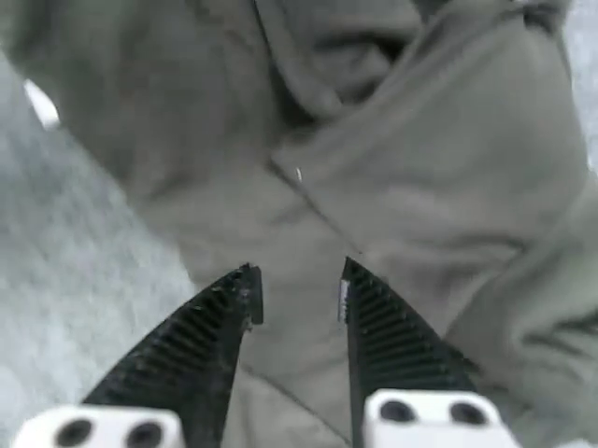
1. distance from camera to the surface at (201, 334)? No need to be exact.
10 cm
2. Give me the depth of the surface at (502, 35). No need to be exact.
15 cm
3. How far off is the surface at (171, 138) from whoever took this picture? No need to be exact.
16 cm
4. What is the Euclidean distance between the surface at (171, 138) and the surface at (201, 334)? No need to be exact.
9 cm
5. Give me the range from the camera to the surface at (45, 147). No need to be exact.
16 cm
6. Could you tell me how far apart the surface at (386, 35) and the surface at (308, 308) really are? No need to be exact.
12 cm
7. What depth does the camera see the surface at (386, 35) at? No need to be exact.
15 cm
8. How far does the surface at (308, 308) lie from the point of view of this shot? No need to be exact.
19 cm
